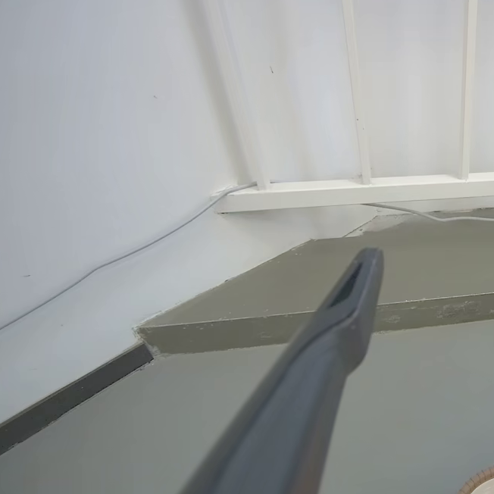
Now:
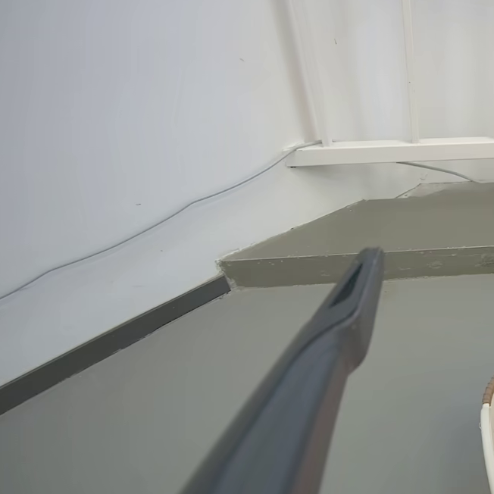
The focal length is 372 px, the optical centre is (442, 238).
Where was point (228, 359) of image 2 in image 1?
[147, 453]
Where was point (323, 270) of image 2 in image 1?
[262, 332]
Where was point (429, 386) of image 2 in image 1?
[386, 478]
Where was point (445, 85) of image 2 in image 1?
[399, 115]
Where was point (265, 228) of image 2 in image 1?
[194, 284]
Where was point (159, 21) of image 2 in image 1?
[40, 58]
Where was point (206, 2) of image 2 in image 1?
[102, 32]
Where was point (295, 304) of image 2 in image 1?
[235, 369]
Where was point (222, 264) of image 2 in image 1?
[141, 331]
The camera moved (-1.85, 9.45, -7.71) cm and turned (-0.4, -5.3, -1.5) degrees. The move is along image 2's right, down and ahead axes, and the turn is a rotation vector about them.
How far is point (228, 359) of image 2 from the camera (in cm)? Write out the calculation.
In image 1: (147, 453)
Lens distortion: too large to triangulate
Estimated depth ≈ 66.0 cm
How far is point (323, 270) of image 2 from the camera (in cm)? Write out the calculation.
In image 1: (262, 332)
Lens distortion: small
Corrected for the turn = (262, 332) rotated by (0.4, 5.3, 1.5) degrees = (301, 322)
Shift in y = 322 - 270 = 52 px
Pixels from centre = 322 - 238 = 84 px
Depth = (focal length × move down - pixels from centre × move ahead) / shift = (372 × 9.45 - 84 × (-7.71)) / 52 = (3515.4 - (-647.64)) / 52 = 4163.04 / 52 = 80.1 cm
